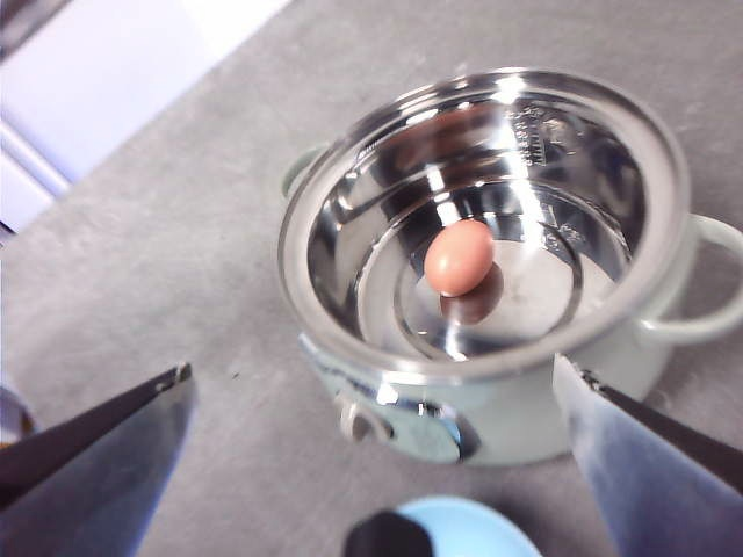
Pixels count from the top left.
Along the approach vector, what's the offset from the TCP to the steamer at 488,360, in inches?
3.9 in
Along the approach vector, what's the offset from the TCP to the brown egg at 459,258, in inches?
8.3 in
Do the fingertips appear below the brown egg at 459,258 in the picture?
yes
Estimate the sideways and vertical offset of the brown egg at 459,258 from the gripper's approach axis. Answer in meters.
right by 0.053 m; down by 0.041 m
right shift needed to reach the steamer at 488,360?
yes
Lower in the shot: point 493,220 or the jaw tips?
the jaw tips
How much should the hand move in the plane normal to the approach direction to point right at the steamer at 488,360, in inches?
right by 2.0 in; down by 2.1 in
